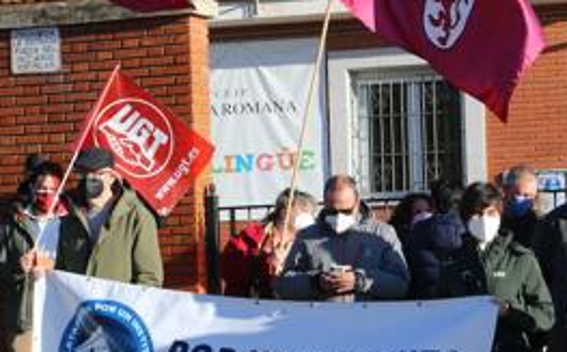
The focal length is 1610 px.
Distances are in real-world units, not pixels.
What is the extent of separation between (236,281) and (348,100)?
993 centimetres

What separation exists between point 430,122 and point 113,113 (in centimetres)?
997

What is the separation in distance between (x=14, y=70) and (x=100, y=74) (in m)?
0.66

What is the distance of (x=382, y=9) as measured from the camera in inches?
360

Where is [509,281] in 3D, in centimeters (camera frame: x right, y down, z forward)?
(104, 49, 737)

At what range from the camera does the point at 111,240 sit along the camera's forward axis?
8476mm

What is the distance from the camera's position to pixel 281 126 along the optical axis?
20594mm

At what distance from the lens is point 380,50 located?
65.4 ft

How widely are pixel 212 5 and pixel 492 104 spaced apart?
11.0 ft

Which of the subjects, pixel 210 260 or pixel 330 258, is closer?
pixel 330 258

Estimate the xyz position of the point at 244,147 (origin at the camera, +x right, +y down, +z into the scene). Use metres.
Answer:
(-0.50, -0.36, 20.81)

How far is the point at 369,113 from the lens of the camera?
20.4 m

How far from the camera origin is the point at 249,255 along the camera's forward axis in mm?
10415

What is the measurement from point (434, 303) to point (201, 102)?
4.25m

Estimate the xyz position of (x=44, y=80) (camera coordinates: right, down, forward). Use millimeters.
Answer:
(-1707, -676, 11513)

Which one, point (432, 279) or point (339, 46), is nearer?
point (432, 279)

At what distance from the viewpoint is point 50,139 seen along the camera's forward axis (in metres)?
11.5

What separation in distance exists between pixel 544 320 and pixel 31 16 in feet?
17.8

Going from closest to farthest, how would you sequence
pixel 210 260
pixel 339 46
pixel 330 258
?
pixel 330 258 < pixel 210 260 < pixel 339 46

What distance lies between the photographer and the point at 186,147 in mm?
10701

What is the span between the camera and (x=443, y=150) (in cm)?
2010

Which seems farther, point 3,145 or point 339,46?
point 339,46

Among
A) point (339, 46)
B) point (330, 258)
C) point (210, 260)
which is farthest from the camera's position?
point (339, 46)
